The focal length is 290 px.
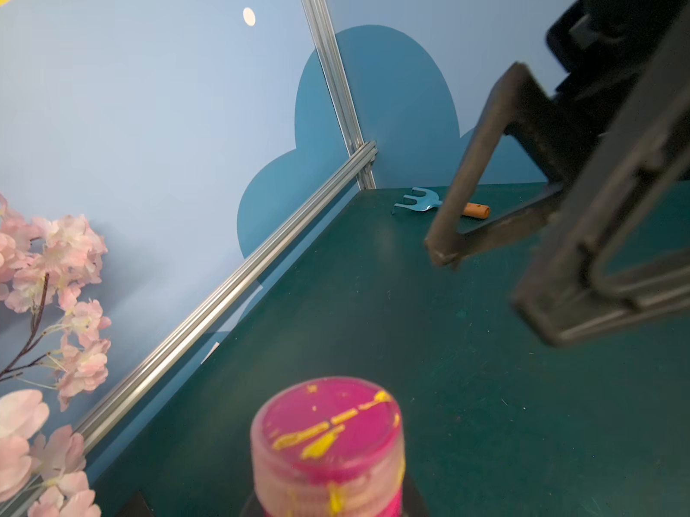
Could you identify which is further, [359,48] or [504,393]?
[359,48]

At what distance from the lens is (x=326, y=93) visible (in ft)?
2.170

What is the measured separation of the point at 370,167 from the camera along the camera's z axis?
0.762m

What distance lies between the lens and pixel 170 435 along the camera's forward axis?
0.398 meters

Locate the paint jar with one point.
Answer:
[326, 443]

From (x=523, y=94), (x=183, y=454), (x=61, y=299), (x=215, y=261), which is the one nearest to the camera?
(x=523, y=94)

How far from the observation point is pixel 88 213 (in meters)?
0.378

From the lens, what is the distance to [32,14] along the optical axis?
1.073 feet

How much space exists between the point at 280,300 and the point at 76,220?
32.9 cm

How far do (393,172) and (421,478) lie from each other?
2.023 ft

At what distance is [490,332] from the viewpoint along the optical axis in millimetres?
369

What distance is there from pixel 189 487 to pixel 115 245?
325 millimetres

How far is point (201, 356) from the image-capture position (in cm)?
50.5

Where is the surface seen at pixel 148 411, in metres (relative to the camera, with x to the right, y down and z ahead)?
(-0.324, 0.236, 0.444)

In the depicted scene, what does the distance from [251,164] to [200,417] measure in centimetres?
41.2

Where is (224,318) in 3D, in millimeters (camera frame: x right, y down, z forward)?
(-230, 108, 535)

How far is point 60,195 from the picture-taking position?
1.164 feet

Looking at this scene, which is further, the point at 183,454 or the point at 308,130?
the point at 308,130
